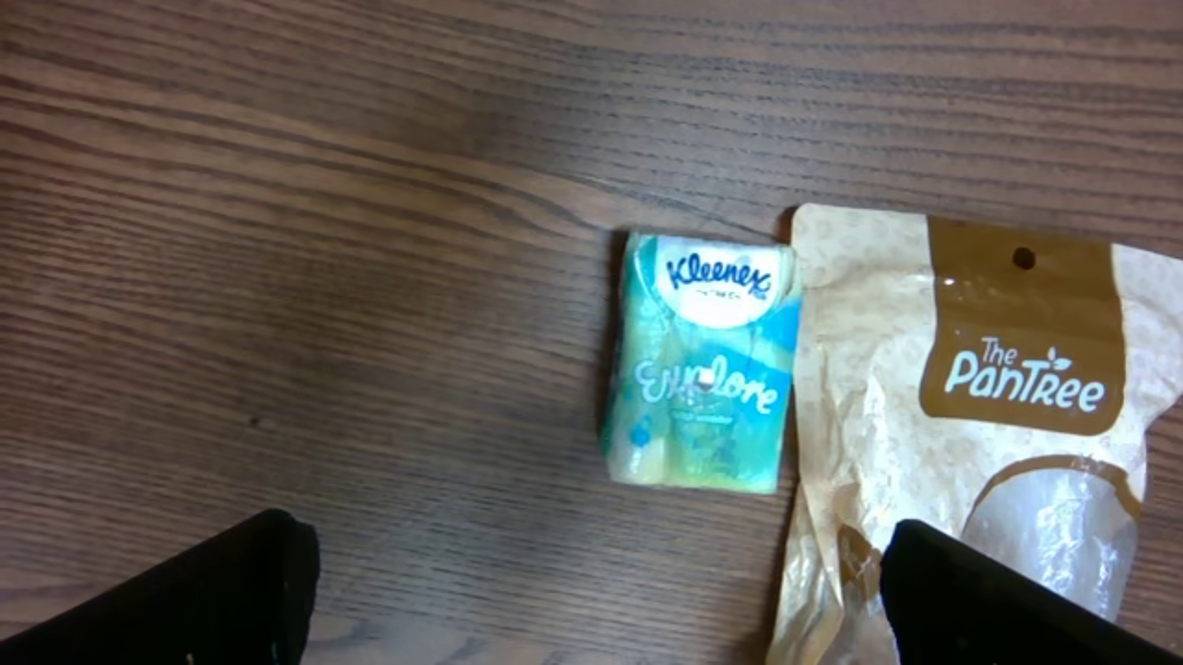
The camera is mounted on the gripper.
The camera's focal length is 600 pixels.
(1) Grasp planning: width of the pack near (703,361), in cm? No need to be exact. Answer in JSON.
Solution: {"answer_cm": 5}
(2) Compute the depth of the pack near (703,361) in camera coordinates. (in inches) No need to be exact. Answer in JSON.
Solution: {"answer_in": 7}
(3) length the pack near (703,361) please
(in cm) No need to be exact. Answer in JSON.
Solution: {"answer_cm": 7}
